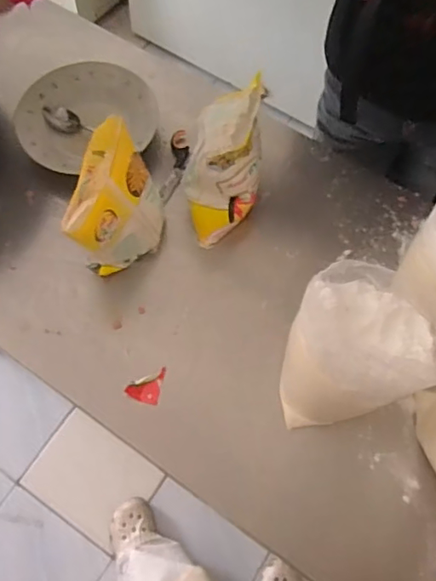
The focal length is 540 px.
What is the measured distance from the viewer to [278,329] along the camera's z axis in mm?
670

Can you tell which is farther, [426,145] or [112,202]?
[426,145]

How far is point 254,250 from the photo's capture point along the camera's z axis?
2.369ft

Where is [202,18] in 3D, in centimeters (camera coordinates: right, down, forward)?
(-5.1, -88.1, 170.6)

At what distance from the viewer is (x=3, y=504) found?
1.346 metres

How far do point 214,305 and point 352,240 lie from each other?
209 mm

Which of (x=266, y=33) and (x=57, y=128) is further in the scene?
(x=266, y=33)

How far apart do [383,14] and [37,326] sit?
1.888ft

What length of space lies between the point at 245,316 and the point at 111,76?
0.408 meters

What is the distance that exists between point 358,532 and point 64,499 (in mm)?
957

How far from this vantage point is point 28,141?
740 millimetres

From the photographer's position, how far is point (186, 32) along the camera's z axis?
177.1cm

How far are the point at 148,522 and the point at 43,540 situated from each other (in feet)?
0.849

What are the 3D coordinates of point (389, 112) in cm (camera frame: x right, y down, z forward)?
(24.4, -25.4, 76.5)

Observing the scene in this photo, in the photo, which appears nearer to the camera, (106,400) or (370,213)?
(106,400)

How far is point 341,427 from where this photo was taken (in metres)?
0.628

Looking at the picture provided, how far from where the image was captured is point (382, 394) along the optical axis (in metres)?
0.526

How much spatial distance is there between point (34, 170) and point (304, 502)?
0.547 metres

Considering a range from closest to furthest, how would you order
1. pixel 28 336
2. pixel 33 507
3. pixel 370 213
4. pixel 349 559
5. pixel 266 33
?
pixel 349 559 < pixel 28 336 < pixel 370 213 < pixel 33 507 < pixel 266 33

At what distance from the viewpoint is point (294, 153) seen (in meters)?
0.776

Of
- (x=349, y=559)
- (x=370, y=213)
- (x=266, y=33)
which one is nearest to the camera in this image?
(x=349, y=559)

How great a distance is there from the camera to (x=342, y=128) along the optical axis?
842 millimetres

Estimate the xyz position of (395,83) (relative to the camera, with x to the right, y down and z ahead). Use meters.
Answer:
(0.240, -0.280, 0.724)
